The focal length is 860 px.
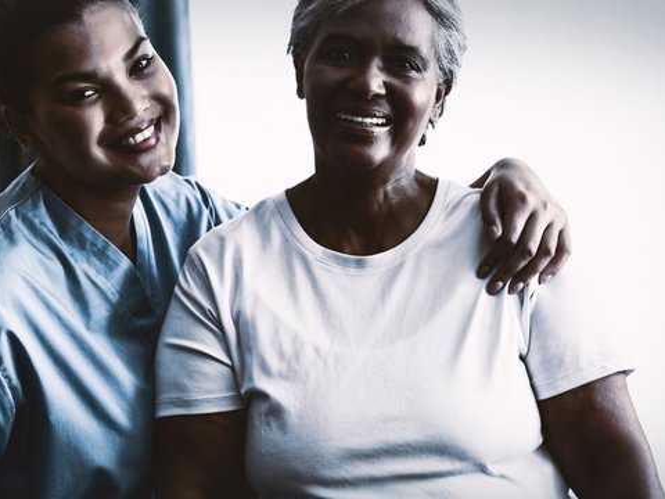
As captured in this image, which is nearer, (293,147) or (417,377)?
(417,377)

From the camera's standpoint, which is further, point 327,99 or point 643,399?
point 643,399

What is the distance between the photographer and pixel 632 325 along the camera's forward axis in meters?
2.01

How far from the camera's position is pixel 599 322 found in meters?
1.07

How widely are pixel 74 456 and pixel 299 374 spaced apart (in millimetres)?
318

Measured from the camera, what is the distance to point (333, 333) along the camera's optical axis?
1082mm

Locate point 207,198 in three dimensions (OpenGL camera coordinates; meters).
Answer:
(-0.21, 0.09, -1.48)

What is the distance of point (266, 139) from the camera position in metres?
2.05

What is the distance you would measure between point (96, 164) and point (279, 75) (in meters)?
0.93

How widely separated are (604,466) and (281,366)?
41cm

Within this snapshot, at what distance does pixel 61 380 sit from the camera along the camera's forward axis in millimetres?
1106

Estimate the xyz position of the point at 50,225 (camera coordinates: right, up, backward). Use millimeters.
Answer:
(-390, 34, -1182)

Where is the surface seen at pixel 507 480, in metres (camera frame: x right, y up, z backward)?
(0.21, -0.28, -1.06)

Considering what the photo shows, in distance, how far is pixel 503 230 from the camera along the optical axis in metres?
1.10

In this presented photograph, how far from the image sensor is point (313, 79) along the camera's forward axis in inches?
44.0

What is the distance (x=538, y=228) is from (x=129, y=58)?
59 cm

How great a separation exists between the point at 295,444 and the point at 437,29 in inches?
21.7

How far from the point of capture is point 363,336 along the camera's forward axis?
108 centimetres

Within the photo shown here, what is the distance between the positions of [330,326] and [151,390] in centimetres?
28

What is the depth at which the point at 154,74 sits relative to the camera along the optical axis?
122 centimetres
